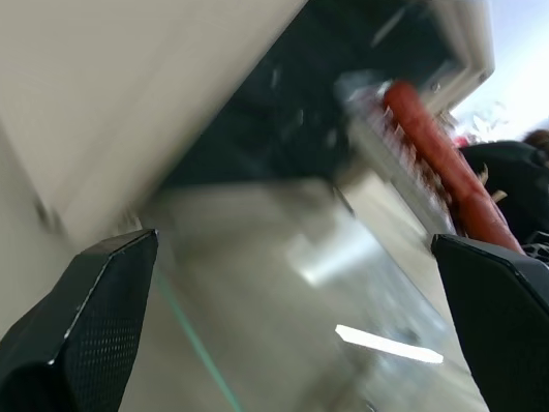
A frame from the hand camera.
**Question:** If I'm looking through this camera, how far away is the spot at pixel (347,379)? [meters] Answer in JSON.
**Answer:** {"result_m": 0.223}

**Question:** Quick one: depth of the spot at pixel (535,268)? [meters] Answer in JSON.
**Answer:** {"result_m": 0.073}

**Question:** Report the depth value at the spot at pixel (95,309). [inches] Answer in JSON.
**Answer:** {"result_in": 2.6}

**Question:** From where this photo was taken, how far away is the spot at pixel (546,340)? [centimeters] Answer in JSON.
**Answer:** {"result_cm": 6.3}

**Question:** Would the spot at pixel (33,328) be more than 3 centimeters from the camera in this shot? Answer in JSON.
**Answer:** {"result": true}

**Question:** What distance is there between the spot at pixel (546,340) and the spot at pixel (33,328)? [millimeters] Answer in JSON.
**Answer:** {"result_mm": 79}

